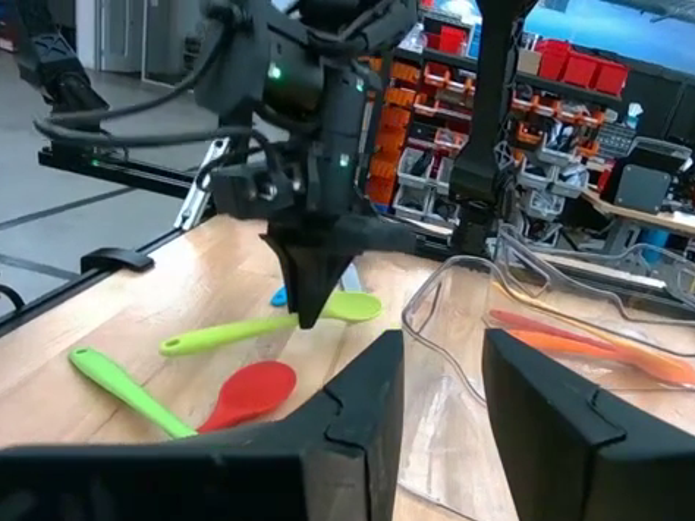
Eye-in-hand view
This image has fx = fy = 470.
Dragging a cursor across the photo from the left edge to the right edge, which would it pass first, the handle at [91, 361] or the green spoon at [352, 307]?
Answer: the handle
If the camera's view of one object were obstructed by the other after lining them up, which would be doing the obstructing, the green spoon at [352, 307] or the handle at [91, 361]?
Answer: the handle
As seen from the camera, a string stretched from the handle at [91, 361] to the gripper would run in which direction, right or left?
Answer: right
